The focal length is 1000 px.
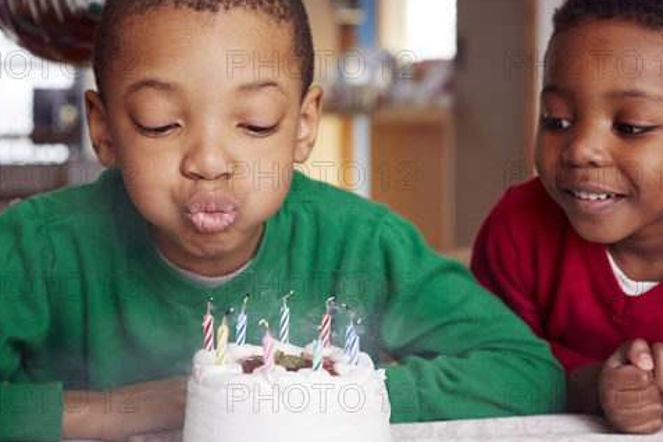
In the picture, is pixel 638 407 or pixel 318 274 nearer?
pixel 638 407

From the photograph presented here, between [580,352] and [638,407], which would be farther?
[580,352]

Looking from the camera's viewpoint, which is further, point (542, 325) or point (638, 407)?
point (542, 325)

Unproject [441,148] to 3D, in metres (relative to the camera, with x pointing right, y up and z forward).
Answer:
(0.47, 0.32, 4.31)

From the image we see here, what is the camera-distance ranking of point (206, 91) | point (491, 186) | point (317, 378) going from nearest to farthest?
point (317, 378), point (206, 91), point (491, 186)

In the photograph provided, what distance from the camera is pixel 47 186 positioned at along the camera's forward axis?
3536 mm

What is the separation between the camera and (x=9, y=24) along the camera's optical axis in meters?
1.38

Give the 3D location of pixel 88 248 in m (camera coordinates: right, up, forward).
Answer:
(-0.27, -0.03, 1.11)

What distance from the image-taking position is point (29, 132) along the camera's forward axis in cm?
535

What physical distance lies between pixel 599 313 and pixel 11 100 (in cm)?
591

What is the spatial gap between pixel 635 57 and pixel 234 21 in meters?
0.43

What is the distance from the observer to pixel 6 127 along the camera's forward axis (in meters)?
6.54

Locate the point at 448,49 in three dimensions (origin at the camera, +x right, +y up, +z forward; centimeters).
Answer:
(65, 96, 557)

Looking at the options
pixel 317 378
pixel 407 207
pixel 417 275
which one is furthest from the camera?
pixel 407 207

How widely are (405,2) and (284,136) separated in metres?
5.05

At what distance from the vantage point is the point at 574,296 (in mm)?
1215

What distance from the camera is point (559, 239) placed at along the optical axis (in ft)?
4.04

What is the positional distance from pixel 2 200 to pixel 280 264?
279 centimetres

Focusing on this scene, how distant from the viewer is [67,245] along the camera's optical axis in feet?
3.62

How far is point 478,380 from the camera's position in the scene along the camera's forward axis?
1.03 metres

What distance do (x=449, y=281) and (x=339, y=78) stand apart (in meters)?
3.85

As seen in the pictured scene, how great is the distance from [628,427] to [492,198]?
2.07 m

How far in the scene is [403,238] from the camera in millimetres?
1138
